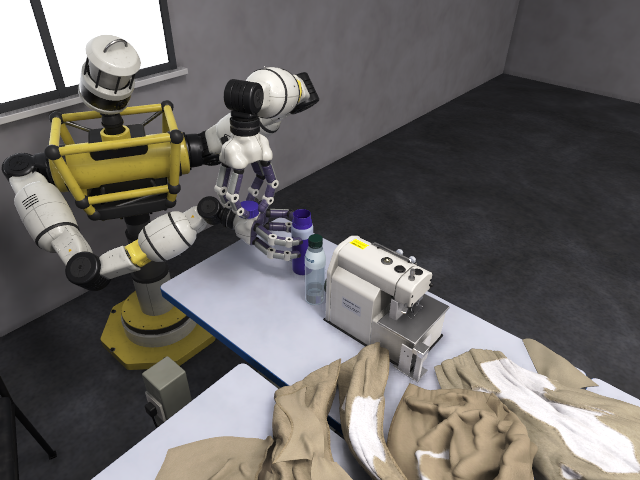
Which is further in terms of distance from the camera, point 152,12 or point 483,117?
point 483,117

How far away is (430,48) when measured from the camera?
461.6 cm

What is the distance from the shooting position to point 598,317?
2.668 metres

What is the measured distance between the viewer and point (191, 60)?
106.26 inches

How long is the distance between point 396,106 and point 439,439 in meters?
3.835

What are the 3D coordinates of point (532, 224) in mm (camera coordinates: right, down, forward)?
(1478, -108, 3405)

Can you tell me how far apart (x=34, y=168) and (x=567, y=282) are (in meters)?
2.802

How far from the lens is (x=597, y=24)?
17.513 feet

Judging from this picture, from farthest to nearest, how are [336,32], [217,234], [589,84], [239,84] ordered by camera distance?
[589,84], [336,32], [217,234], [239,84]

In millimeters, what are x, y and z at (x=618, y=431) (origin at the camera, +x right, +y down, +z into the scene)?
(703, 451, 1154)

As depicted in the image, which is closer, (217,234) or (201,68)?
(201,68)

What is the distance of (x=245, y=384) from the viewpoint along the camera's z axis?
1.353 m

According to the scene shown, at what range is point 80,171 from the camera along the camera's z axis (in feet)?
6.053

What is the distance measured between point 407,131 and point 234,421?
3886 mm

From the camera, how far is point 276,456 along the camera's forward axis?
1087 millimetres

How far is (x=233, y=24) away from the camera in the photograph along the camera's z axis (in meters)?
2.817

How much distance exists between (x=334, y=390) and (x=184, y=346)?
1310 millimetres

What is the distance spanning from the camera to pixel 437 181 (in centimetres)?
388.7

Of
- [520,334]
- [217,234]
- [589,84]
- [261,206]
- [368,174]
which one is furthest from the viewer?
[589,84]

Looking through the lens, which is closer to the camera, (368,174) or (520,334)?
(520,334)

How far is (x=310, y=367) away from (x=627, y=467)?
790mm

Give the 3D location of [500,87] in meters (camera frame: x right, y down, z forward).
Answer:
(2.130, -1.799, 5.775)

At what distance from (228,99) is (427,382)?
94.9cm
